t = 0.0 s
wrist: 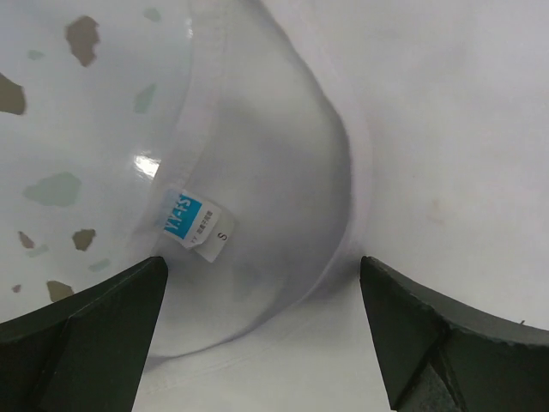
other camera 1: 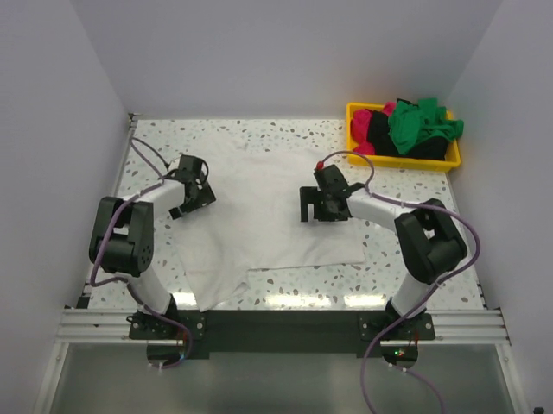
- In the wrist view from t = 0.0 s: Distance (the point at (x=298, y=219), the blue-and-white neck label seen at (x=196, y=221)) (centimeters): 4.5
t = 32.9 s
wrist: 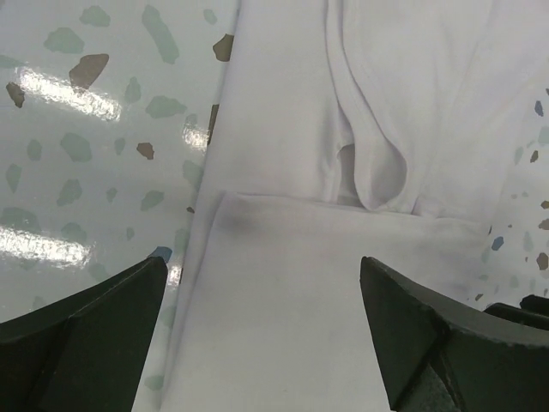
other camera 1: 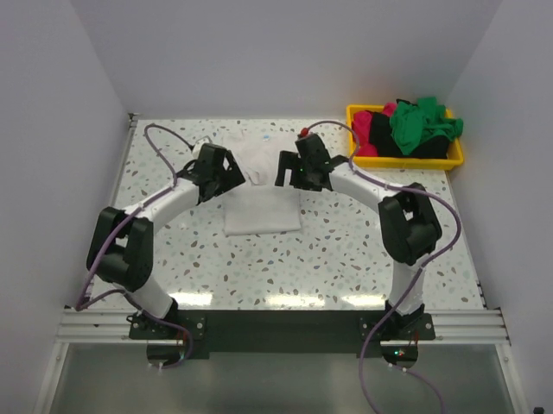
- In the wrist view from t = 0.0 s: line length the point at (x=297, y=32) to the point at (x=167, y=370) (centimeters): 16.8
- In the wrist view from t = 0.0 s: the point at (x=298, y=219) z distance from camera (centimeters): 14.6
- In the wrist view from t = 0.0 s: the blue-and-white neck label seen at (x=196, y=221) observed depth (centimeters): 14.6
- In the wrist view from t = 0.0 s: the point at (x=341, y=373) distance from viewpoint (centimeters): 17.2
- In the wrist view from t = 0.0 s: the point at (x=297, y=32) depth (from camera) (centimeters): 12.5
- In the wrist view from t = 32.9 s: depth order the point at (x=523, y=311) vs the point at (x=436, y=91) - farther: point at (x=436, y=91)
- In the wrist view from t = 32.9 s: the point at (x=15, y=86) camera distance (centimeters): 17.1
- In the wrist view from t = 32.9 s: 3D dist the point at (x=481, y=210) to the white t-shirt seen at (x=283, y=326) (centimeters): 20.1
